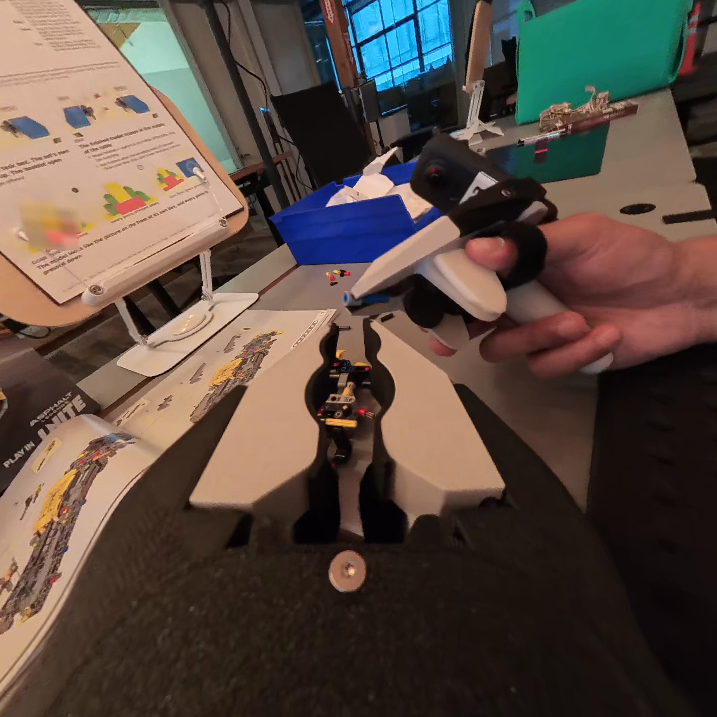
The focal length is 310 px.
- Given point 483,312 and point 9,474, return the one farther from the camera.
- point 9,474
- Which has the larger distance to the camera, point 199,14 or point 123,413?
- point 199,14
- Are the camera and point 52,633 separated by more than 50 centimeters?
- no
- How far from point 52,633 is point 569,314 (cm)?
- 36.9 centimeters
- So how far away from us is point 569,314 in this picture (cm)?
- 17.2 centimeters
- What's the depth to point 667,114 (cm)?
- 68.9 centimeters
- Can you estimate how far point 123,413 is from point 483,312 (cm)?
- 43.0 centimeters
